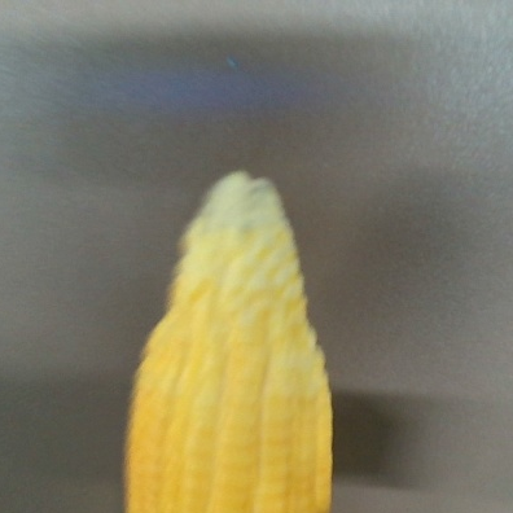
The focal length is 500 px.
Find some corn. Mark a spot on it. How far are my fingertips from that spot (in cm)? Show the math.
Where the fingertips would meet: at (234, 495), depth ≈ 16.4 cm
Corn: at (228, 439), depth ≈ 10.0 cm
Ahead = object depth - fingertip depth = 10.0 - 16.4 = -6.4 cm
Right of the fingertips ≈ 0.3 cm
Down from the fingertips ≈ -3.4 cm
Straight-line distance = √(ahead² + right² + down²) = √((-6.4)² + 0.3² + (-3.4)²) = 7.3 cm
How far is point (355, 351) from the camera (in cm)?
14.9
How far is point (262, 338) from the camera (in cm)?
10.8
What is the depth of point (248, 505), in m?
0.10
